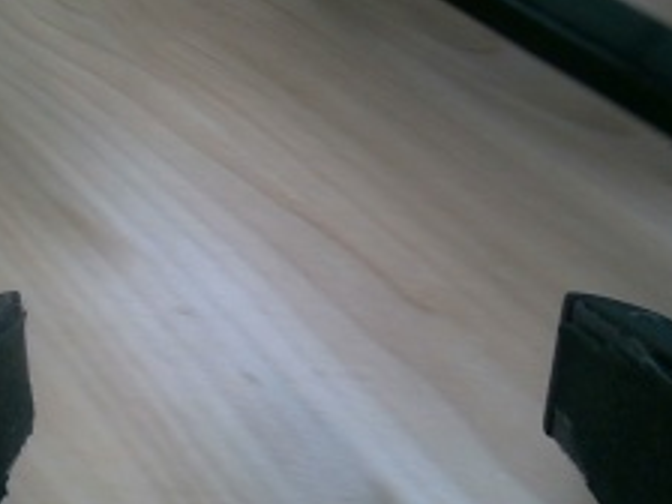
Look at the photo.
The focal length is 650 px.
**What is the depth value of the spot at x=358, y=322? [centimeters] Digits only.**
17.4

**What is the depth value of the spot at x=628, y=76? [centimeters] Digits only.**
22.1

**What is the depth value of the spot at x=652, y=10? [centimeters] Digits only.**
25.4

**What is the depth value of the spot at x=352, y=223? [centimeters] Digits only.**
19.0

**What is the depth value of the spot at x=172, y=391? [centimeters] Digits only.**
15.7

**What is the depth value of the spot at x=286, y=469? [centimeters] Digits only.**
15.1

